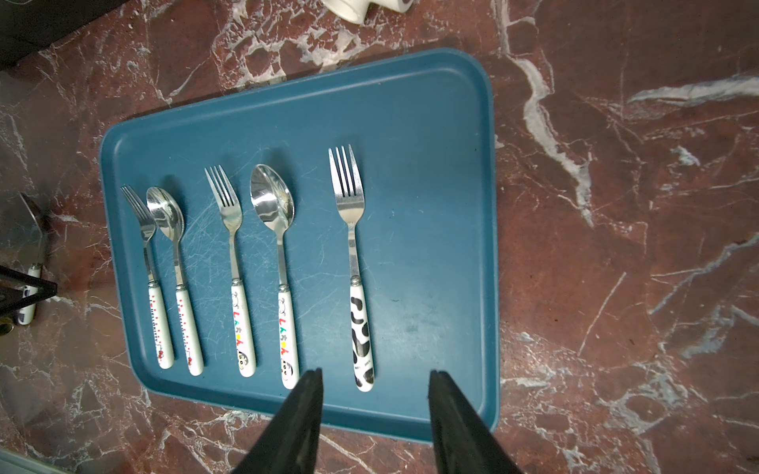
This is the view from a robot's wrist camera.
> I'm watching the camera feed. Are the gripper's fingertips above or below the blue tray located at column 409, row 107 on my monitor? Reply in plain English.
In the frame, the gripper's fingertips are below the blue tray located at column 409, row 107.
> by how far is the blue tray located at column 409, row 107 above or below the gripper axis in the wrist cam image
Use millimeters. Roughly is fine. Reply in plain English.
The blue tray is 78 mm up.
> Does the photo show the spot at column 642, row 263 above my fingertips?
Yes.
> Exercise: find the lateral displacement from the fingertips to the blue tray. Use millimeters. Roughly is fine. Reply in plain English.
24 mm to the right.
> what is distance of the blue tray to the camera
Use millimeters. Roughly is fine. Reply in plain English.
Roughly 194 mm.
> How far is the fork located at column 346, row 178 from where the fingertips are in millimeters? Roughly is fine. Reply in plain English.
149 mm from the fingertips.
